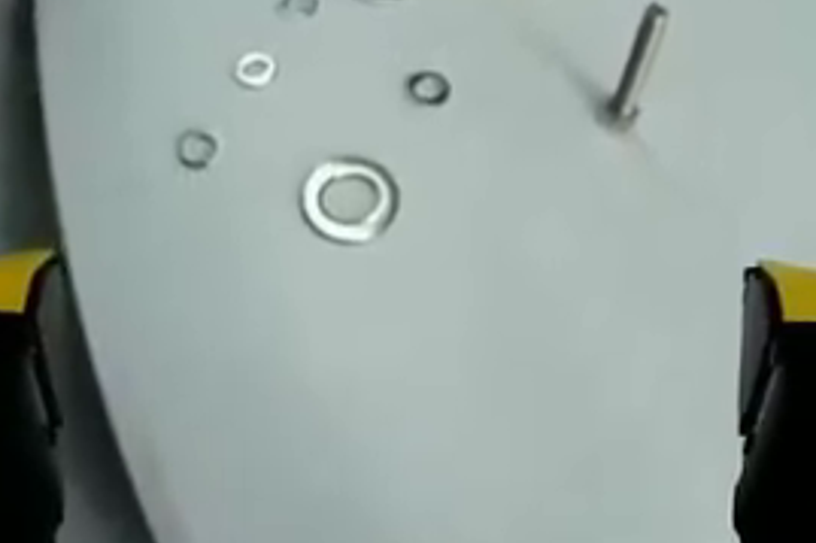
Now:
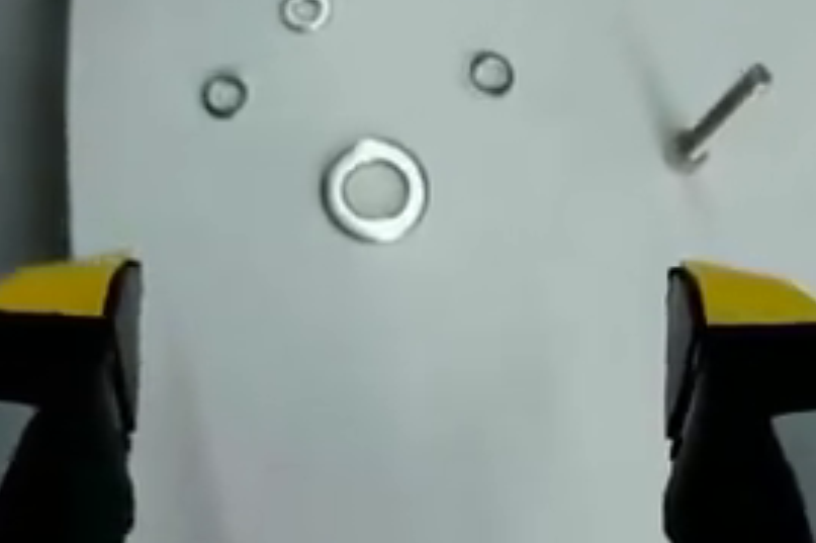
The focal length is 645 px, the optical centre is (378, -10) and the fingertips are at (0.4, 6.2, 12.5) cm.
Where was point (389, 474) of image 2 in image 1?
[423, 444]
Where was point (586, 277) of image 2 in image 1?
[556, 233]
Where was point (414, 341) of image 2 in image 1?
[413, 319]
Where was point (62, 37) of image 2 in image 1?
[39, 122]
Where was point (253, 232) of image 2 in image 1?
[244, 255]
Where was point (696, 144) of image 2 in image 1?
[623, 101]
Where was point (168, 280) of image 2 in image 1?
[173, 311]
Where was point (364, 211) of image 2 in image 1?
[343, 217]
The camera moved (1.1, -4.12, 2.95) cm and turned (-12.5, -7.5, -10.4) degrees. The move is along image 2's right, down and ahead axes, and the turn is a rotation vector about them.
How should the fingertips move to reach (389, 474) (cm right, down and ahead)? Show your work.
Same point in image 1: (423, 444)
Lens distortion: too large to triangulate
Depth by eye ≈ 15.0 cm
Right of the camera ≈ 0.3 cm
Down from the camera ≈ 14.2 cm
Offset = (right, down, depth) - fingertips = (0.3, 14.2, 15.0) - (0.4, 6.2, 12.5) = (-0.1, 8.0, 2.5) cm
Between the fingers? no
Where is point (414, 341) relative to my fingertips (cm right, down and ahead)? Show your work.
Same point in image 1: (413, 319)
Lens distortion: noticeable, but triangulation still works here
With the camera's turn undone = (413, 319) rotated by (12.5, 7.5, 10.4) degrees = (448, 168)
Parallax in y = 168 - 341 = -173 px
Pixels from centre = 168 - (-10) = 178 px
Depth = (focal length · move down - pixels from centre · move ahead) / parallax = (645 · (-4.12) - 178 · 2.95) / (-173) = (-2657.4 - 525.1) / (-173) = -3182.5 / (-173) = 18.4 cm
Right of the camera ≈ 1.1 cm
Down from the camera ≈ 11.2 cm
Offset = (right, down, depth) - fingertips = (1.1, 11.2, 18.4) - (0.4, 6.2, 12.5) = (0.7, 5.0, 5.9) cm
Between the fingers? no
